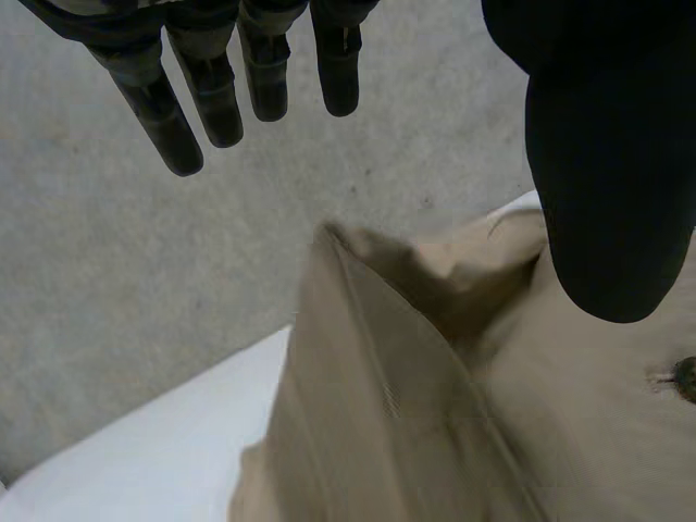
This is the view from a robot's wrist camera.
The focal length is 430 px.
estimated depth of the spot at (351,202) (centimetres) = 72.0
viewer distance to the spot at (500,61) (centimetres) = 76.3
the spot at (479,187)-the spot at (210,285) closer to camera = spot at (210,285)
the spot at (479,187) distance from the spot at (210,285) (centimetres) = 50.5
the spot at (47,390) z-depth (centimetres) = 62.5
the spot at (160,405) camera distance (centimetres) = 64.1
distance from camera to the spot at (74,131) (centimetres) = 58.4
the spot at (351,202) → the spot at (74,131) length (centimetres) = 41.5
